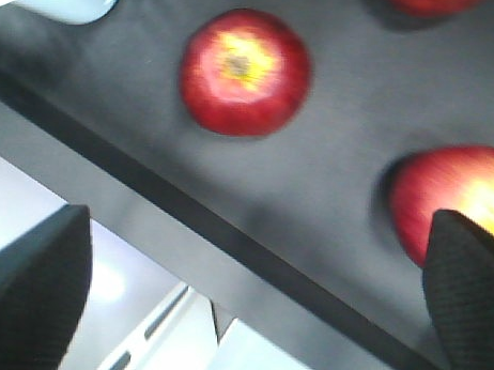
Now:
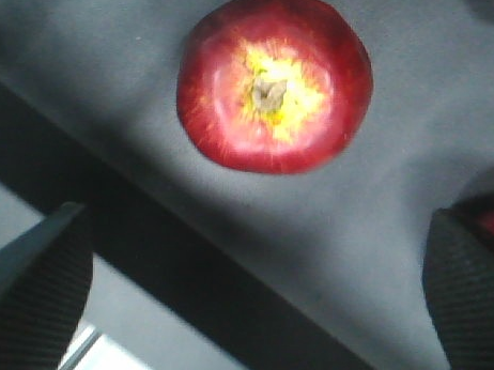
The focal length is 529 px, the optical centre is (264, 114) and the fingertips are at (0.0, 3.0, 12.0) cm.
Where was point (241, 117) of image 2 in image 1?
[222, 79]
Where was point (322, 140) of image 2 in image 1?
[278, 89]
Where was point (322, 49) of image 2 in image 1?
[272, 32]
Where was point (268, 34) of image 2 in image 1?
[236, 26]
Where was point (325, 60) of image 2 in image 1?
[275, 38]
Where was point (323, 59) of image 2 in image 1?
[273, 37]
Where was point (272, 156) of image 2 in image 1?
[245, 104]
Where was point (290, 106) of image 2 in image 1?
[254, 69]
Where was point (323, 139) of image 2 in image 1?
[278, 88]
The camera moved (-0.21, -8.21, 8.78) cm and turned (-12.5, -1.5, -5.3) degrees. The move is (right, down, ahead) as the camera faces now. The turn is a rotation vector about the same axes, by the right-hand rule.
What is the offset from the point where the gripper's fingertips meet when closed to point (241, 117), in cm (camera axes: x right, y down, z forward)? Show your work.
Same point in image 1: (222, 79)
Lens distortion: small
Corrected for the turn = (222, 79) rotated by (12.5, 1.5, 5.3) degrees = (244, -44)
Parallax in y = -44 − 117 = -161 px
Pixels from centre = -44 − 114 = -158 px
Depth = (focal length × move down − pixels from centre × move ahead) ÷ parallax = (529 × (-8.21) − (-158) × 8.78) ÷ (-161) = (-4343.09 − (-1387.24)) ÷ (-161) = -2955.85 ÷ (-161) = 18.4 cm
Right of the camera = (x − centre x) × depth ÷ focal length = (241 − 264) × 18.4 ÷ 529 = -0.8 cm
Down from the camera = (y − centre y) × depth ÷ focal length = (117 − 114) × 18.4 ÷ 529 = 0.1 cm
Offset = (right, down, depth) − fingertips = (-0.8, 0.1, 18.4) − (0.0, 3.0, 12.0) = (-0.8, -2.9, 6.4) cm
Between the fingers? no
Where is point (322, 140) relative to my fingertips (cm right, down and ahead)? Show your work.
Same point in image 1: (278, 89)
Lens distortion: small
Corrected for the turn = (278, 89) rotated by (12.5, 1.5, 5.3) degrees = (300, -28)
Parallax in y = -28 − 140 = -168 px
Pixels from centre = -28 − 114 = -142 px
Depth = (focal length × move down − pixels from centre × move ahead) ÷ parallax = (529 × (-8.21) − (-142) × 8.78) ÷ (-168) = (-4343.09 − (-1246.76)) ÷ (-168) = -3096.33 ÷ (-168) = 18.4 cm
Right of the camera = (x − centre x) × depth ÷ focal length = (322 − 264) × 18.4 ÷ 529 = 2.0 cm
Down from the camera = (y − centre y) × depth ÷ focal length = (140 − 114) × 18.4 ÷ 529 = 0.9 cm
Offset = (right, down, depth) − fingertips = (2.0, 0.9, 18.4) − (0.0, 3.0, 12.0) = (2.0, -2.1, 6.4) cm
Between the fingers? no
